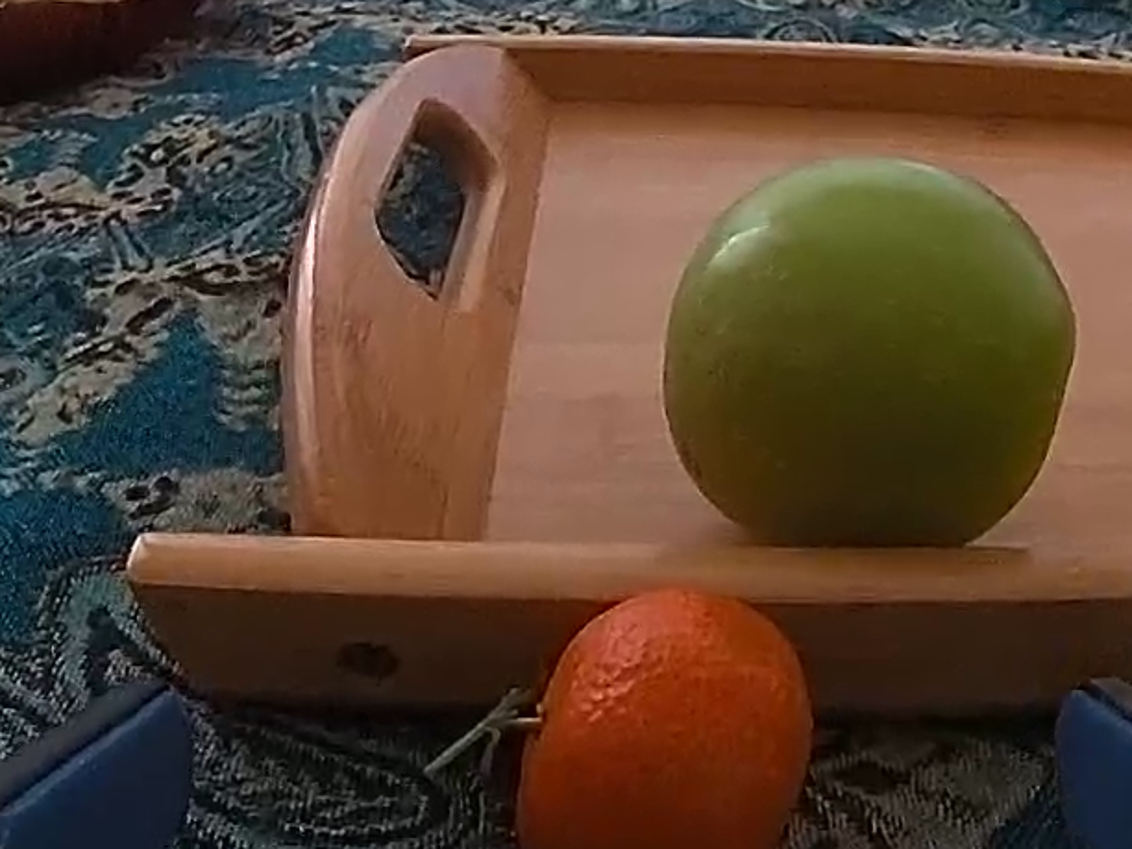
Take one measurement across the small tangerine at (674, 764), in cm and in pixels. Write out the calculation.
Physical size ≈ 2.9 cm
Endpoints: (536, 719), (796, 805)
Apparent size = √((796 − 536)² + (805 − 719)²) = 274 px
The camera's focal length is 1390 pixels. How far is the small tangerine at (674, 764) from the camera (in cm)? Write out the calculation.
Distance from the camera = focal length × physical size ÷ apparent size = 1390 × 2.9 ÷ 274 = 14.7 cm
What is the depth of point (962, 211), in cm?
18.3
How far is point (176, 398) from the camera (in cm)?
25.1
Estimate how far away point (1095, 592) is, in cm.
17.0
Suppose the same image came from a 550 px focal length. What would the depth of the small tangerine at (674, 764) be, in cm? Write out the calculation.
Distance from the camera = focal length × physical size ÷ apparent size = 550 × 2.9 ÷ 274 = 5.8 cm
